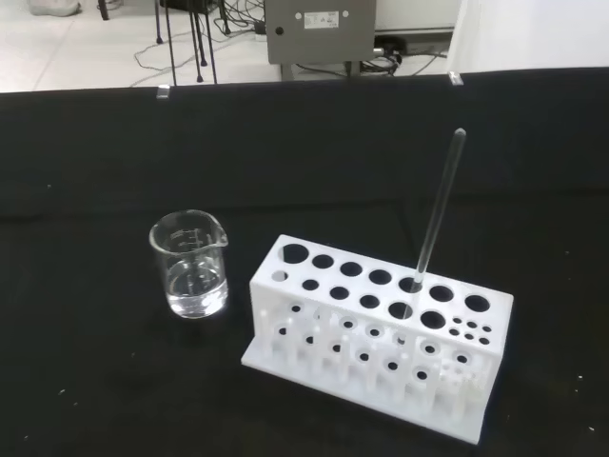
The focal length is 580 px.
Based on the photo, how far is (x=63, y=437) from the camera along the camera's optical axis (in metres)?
0.520

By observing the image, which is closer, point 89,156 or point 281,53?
point 89,156

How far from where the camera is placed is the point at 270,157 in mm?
844

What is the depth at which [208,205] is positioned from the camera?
764 mm

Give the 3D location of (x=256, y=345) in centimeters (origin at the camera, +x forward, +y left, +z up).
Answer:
(58.4, 5.1, -11.7)

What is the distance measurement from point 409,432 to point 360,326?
10.3 centimetres

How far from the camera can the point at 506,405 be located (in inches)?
21.26

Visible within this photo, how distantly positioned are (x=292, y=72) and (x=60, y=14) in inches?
54.53

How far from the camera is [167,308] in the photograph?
0.630 meters

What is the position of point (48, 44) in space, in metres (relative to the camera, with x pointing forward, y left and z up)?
(2.860, 1.262, 0.904)

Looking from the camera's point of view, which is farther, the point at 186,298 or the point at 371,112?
the point at 371,112

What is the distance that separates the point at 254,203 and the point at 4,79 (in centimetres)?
231.7

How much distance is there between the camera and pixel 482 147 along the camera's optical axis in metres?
0.857

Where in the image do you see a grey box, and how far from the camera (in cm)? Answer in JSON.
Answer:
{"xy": [321, 27], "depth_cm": 240.6}

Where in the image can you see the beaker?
(188, 264)

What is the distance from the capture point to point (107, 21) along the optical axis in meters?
3.058

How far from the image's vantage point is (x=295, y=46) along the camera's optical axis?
8.029 feet

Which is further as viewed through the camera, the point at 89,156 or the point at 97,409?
the point at 89,156

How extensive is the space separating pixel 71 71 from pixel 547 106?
228.8 cm
